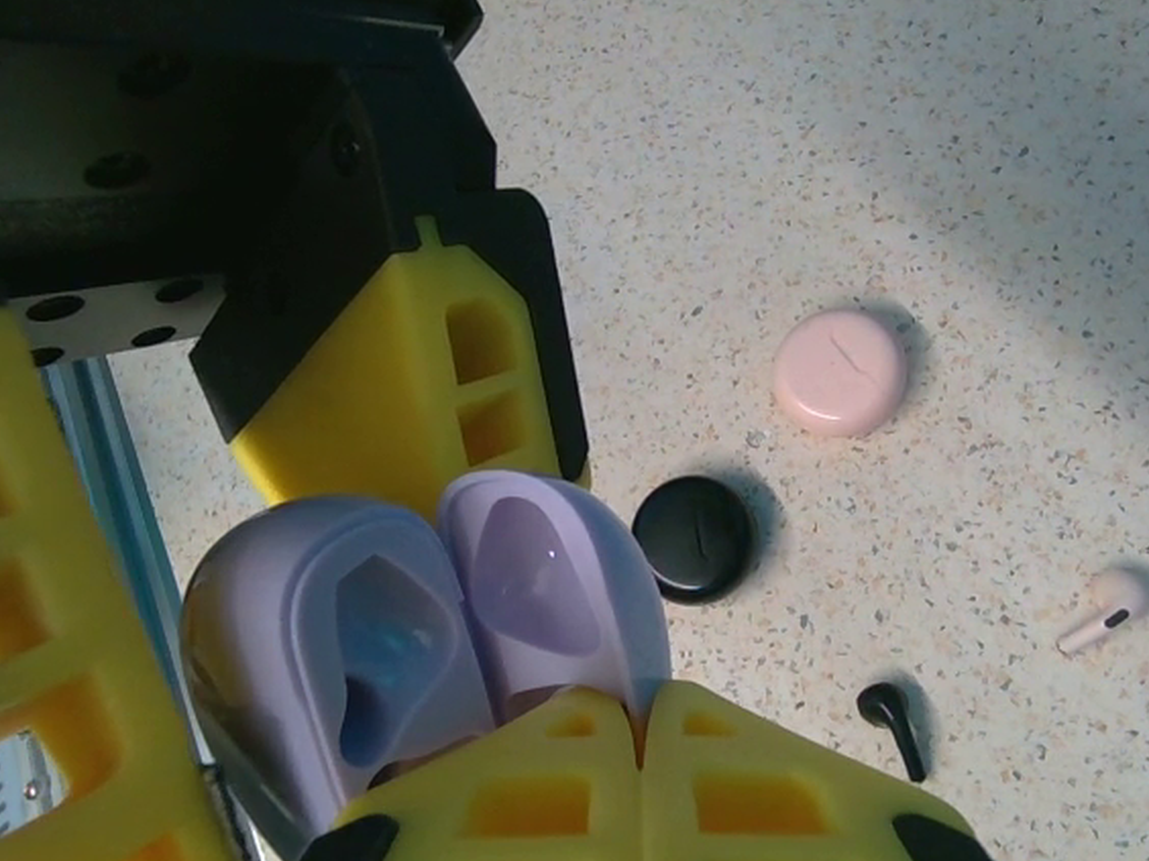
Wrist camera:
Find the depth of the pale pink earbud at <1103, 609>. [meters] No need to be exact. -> approximately 0.25 meters
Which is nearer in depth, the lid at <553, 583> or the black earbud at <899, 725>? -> the lid
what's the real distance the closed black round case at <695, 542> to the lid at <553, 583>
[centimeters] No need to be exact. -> approximately 21 centimeters
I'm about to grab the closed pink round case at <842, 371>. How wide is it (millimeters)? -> approximately 48 millimeters
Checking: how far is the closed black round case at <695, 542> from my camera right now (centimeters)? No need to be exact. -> approximately 29 centimeters
